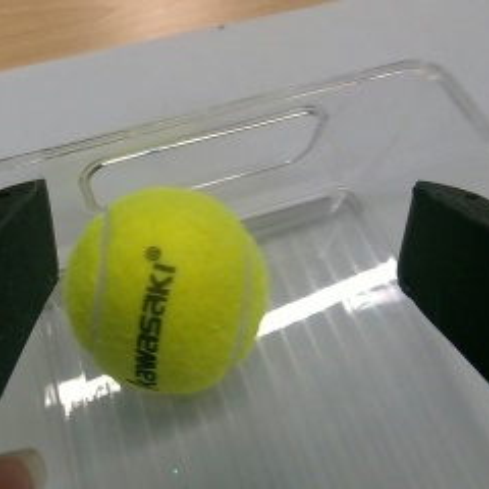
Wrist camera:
In the real world, how wide is the yellow felt tennis ball at 166,280? 6.0 centimetres
